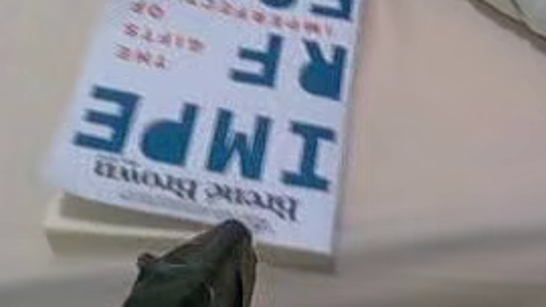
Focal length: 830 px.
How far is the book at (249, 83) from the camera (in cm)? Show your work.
Physical size ≈ 14.3 cm
Opposite edges: (84, 66), (348, 94)
Size in the image = √((348 - 84)² + (94 - 66)²) = 265 px
Depth = focal length · physical size / size in the image = 830 · 14.3 / 265 = 44.8 cm
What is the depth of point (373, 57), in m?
0.49
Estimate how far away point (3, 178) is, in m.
0.45
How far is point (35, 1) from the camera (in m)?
0.53
